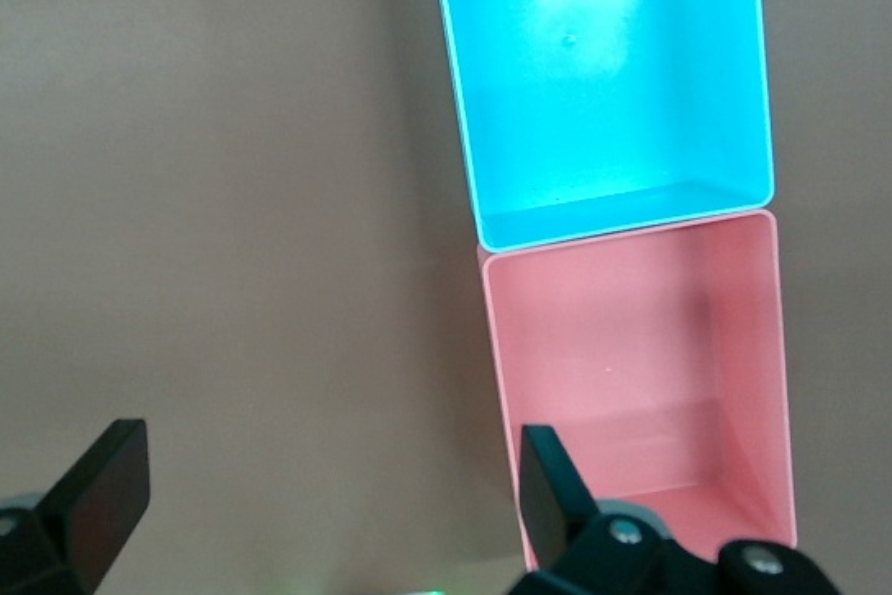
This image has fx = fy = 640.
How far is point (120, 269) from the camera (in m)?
0.616
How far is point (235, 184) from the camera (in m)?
0.603
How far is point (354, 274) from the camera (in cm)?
61.8
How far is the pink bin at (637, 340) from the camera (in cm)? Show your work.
True size ≈ 25.5 cm
Edges: (503, 419), (784, 377)
Apparent size = √((784 - 503)² + (419 - 377)²) = 284 px
Distance = focal length · true size / apparent size = 640 · 25.5 / 284 = 57.5 cm
